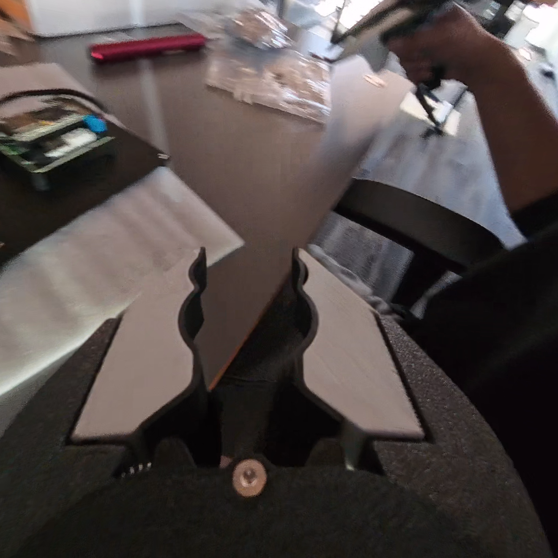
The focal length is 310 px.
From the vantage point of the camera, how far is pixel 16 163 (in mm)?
218

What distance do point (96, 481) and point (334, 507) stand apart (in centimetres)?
4.1

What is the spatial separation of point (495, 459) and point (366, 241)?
54.41 inches

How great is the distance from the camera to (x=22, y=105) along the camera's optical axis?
268 mm

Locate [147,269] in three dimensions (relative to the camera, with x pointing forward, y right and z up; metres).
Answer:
(0.213, -0.095, 0.007)

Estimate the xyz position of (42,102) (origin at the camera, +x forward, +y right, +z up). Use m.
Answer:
(0.262, -0.217, 0.161)

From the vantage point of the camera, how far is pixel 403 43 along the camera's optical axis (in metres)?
0.42

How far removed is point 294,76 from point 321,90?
0.05 m

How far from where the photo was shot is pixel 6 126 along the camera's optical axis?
7.69 inches

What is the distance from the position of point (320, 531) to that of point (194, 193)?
0.27 metres

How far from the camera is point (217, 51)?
0.44 meters

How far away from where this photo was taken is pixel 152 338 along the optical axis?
0.267 feet

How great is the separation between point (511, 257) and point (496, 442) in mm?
268

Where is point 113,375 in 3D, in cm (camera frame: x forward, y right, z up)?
(7.0, -4.0, -2.3)

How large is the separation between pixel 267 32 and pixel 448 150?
206.1 centimetres

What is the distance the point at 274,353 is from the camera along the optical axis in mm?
328

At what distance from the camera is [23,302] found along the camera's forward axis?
17.4 cm

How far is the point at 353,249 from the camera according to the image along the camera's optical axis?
1338mm
